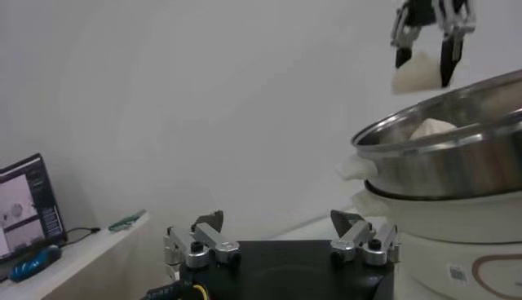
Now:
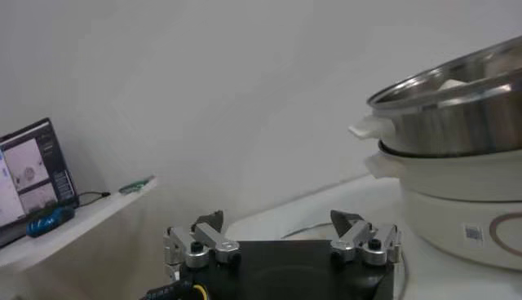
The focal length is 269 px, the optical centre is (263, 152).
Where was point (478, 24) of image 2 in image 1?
hidden
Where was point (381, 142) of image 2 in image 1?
[366, 181]
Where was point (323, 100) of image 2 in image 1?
[312, 134]
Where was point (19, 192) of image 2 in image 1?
[6, 230]
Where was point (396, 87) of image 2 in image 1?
[379, 125]
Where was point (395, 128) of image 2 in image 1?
[378, 170]
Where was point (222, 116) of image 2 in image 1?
[214, 150]
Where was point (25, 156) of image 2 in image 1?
[14, 193]
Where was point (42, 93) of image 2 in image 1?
[35, 128]
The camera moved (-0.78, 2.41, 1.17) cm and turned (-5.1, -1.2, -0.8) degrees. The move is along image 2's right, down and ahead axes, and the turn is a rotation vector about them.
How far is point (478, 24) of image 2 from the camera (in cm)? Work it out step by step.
Same point in image 1: hidden, so can't triangulate
Depth by eye ≈ 62.0 cm
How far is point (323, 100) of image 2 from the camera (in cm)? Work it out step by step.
Same point in image 1: (312, 134)
Lens distortion: small
Without the rotation = (312, 134) rotated by (5.1, 1.2, 0.8) degrees = (319, 110)
Shift in y = 110 − 100 = 10 px
Pixels from centre = 110 − 152 = -42 px
Depth = (focal length × move down − pixels from centre × move ahead) / shift = (269 × 2.41 − (-42) × 1.17) / 10 = (648.29 − (-49.14)) / 10 = 697.43 / 10 = 69.7 cm
